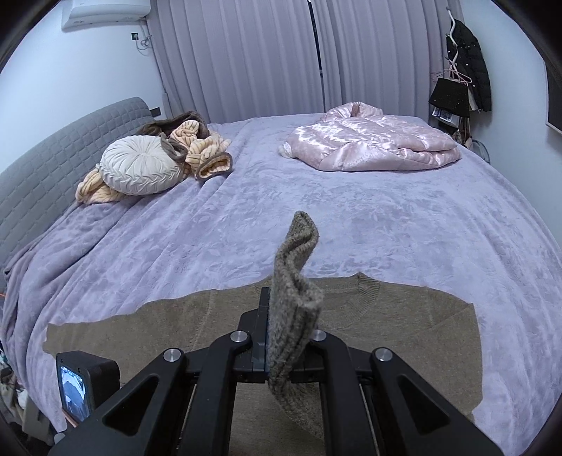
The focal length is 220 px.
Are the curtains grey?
Yes, the curtains are grey.
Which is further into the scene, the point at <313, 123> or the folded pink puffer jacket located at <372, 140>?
The point at <313, 123>.
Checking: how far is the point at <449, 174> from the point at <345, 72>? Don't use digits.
One hundred twenty-three centimetres.
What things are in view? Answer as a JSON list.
["bed", "round cushion", "shiny pink quilted item", "olive-grey garment", "curtains", "air conditioner", "black hanging jacket", "black gripper"]
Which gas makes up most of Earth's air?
Nitrogen
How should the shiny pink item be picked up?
Gently, without snagging the fabric
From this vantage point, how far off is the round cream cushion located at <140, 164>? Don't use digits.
Sixty centimetres.
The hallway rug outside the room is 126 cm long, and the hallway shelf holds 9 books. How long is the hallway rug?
The hallway rug is 126 cm long.
